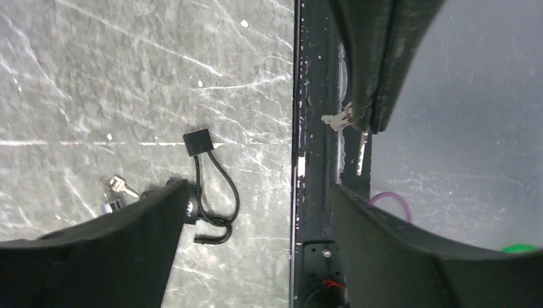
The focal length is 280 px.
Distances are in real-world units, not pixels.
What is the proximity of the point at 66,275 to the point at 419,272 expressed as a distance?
0.08 m

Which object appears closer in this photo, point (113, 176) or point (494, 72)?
point (113, 176)

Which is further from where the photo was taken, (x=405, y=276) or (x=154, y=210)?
(x=154, y=210)

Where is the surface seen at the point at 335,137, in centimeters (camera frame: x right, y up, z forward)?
(10.0, 2.8, 42.4)

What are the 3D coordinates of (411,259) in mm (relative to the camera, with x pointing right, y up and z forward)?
(35, -26, 68)

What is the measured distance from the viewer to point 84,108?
1.203ft

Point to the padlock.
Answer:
(192,208)

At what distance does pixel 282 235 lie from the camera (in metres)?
0.42

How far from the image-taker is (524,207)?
49.2 centimetres

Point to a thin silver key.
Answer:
(361, 150)

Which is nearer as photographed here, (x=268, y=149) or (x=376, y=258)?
(x=376, y=258)

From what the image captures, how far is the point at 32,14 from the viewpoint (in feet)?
1.15

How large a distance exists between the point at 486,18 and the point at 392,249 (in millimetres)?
557

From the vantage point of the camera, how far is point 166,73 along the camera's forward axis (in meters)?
0.38

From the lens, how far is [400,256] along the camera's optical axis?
0.244 feet

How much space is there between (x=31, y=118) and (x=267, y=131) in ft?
1.03

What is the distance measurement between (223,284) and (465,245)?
400 millimetres

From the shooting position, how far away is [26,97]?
1.164ft

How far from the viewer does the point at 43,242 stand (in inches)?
2.72
